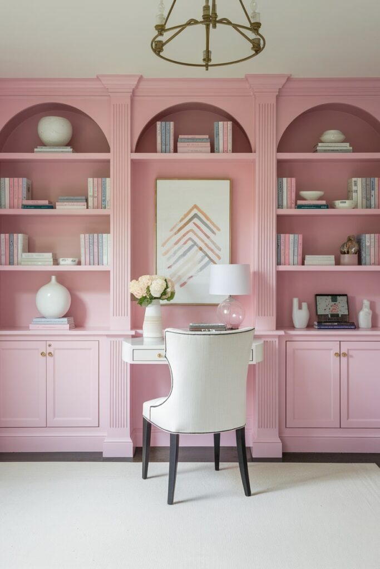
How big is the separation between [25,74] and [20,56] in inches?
11.2

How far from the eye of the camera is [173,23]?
9.20ft

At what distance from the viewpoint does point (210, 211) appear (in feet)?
12.2

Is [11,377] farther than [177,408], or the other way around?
[11,377]

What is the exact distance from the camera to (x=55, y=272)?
381 centimetres

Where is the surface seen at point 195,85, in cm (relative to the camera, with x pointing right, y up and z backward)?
(4, 152, -353)

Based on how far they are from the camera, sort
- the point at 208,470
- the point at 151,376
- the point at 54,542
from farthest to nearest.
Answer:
the point at 151,376 → the point at 208,470 → the point at 54,542

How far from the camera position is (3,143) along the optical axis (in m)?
3.77

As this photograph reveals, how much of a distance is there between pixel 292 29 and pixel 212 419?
93.8 inches

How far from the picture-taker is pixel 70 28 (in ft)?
9.14

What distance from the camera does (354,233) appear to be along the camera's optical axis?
3826 mm

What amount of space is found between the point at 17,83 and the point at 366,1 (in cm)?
248

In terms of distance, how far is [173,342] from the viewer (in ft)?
8.52

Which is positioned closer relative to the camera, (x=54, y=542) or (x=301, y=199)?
(x=54, y=542)

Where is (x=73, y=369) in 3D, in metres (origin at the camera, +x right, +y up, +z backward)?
(-0.89, -0.65, -3.54)

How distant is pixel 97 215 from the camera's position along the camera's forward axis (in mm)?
3744

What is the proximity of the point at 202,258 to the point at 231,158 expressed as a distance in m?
0.81

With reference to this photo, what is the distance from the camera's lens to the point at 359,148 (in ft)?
12.5

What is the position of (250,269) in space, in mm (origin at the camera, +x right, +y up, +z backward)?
(485, 118, -3697)

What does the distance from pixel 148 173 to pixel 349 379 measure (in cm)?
227

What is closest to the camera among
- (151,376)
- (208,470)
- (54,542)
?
(54,542)

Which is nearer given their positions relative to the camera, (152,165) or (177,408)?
(177,408)

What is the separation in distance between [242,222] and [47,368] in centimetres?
191
